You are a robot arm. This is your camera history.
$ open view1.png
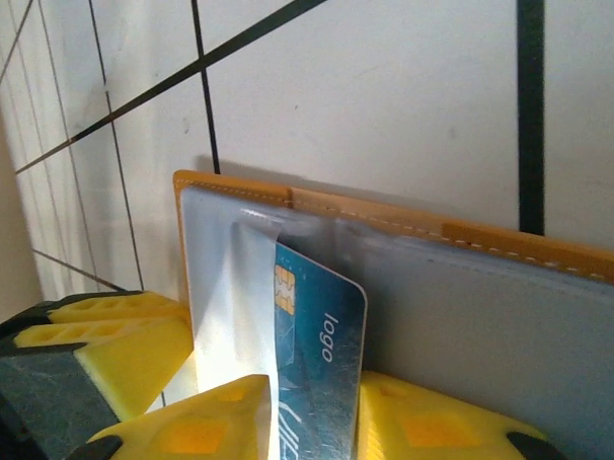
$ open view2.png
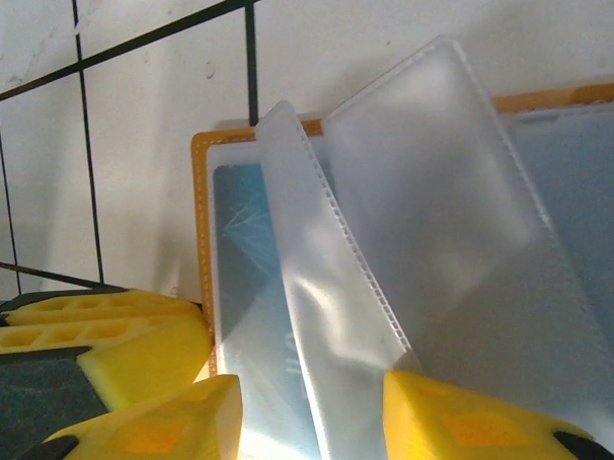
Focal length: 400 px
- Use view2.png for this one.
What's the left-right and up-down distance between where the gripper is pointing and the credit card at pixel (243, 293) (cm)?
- Correction is 1.9 centimeters left and 0.7 centimeters up.
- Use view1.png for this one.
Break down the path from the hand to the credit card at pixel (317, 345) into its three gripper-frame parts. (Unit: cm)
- Move the gripper 0.1 centimeters right, 1.3 centimeters up and 0.2 centimeters forward.
